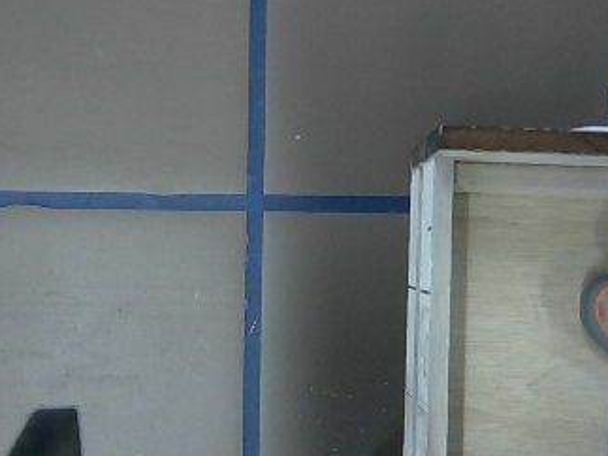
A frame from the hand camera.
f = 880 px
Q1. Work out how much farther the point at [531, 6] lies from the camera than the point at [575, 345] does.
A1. Approximately 95 mm

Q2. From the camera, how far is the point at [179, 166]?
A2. Approximately 507 mm

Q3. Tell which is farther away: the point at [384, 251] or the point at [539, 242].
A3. The point at [384, 251]

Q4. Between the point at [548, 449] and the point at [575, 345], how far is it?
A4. Approximately 48 mm

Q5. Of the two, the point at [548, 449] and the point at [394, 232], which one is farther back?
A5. The point at [394, 232]

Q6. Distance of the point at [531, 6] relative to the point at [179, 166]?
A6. Approximately 221 mm

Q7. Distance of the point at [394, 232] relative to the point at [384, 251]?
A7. Approximately 12 mm

